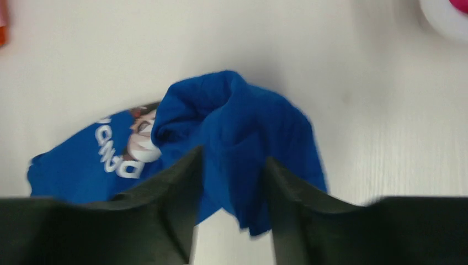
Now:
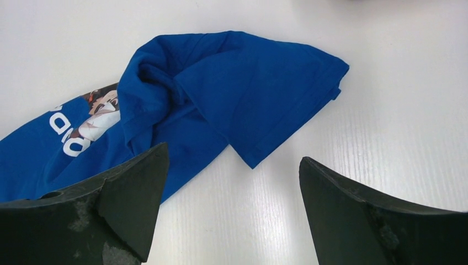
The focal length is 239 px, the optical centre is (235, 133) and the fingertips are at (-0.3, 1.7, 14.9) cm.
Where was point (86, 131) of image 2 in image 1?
[139, 154]
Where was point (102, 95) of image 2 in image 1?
[147, 112]
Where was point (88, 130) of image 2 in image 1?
[141, 153]
